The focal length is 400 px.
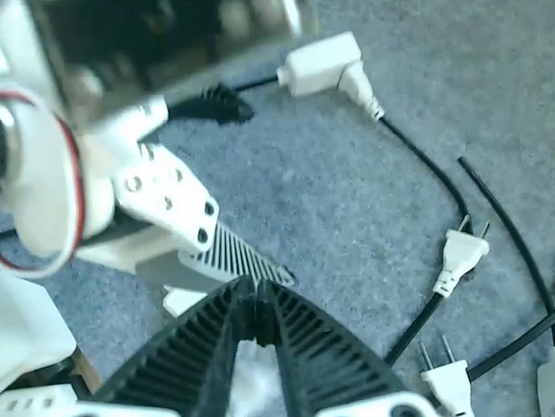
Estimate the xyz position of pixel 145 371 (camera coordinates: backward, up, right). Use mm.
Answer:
(-86, -34, -28)

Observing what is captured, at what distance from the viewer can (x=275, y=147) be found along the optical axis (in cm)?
27.1

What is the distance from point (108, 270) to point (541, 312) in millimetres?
256

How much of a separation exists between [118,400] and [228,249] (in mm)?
87

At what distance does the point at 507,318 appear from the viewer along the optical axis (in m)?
0.23

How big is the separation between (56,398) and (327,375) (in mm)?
182

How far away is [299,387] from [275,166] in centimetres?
19.4

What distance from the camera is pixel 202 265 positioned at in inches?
5.85

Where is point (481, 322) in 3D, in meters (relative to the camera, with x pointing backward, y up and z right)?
(-0.232, -0.066, 0.118)

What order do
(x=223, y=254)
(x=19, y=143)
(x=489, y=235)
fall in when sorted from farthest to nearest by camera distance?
(x=489, y=235), (x=223, y=254), (x=19, y=143)

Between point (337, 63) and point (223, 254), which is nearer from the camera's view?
point (223, 254)

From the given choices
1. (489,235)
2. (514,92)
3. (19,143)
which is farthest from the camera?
(514,92)

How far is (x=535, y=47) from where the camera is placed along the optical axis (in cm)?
30.5

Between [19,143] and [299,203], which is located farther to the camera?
[299,203]

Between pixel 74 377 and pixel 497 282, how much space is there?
0.25 m

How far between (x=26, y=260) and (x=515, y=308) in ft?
0.95

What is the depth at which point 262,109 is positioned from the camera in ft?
0.92

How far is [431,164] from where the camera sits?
26.6cm

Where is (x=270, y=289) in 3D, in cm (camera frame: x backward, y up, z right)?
(-11.8, -2.4, -0.2)

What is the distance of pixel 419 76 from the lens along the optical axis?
29.3 centimetres

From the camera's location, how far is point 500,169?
0.27m

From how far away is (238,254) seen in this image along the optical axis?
0.545ft

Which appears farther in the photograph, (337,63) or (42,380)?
(337,63)
